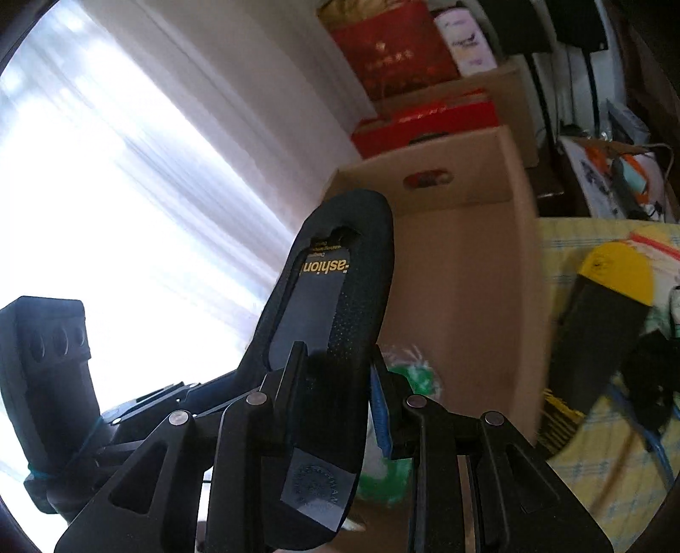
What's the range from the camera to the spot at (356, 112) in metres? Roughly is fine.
0.53 m
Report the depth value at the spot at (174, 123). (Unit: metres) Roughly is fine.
0.24 m
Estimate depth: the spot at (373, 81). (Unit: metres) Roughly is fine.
0.46 m
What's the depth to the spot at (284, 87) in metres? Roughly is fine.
0.32 m
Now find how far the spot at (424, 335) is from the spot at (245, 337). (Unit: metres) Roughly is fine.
0.35 m
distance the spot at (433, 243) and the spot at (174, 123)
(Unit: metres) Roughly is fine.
0.36 m
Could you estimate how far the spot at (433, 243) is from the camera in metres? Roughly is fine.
0.31 m
